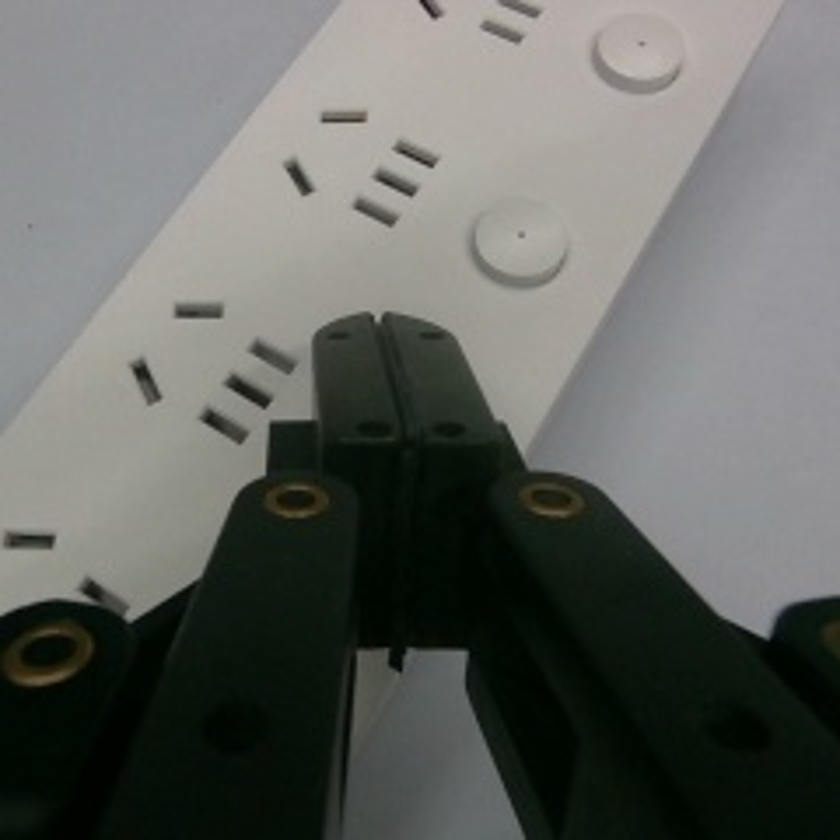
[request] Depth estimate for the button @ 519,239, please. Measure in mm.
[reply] 117 millimeters
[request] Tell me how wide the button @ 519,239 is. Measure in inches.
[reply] 0.5 inches
